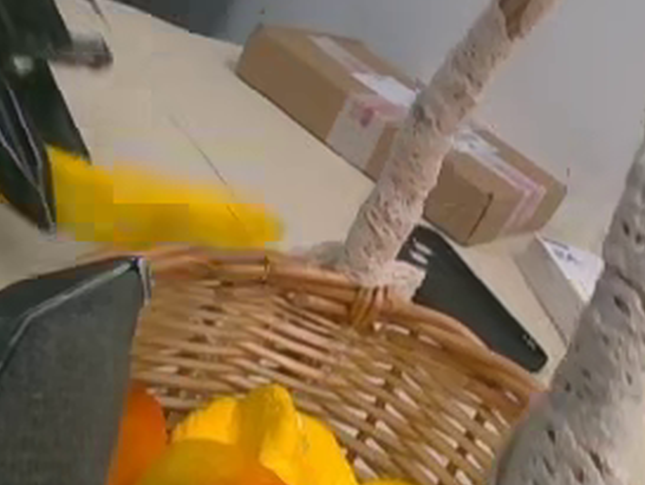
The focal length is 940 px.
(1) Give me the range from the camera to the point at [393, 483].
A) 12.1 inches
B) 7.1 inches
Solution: A) 12.1 inches
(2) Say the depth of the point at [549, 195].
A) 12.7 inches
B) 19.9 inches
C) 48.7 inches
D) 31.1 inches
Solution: D) 31.1 inches
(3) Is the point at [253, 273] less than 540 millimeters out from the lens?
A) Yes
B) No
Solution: A) Yes
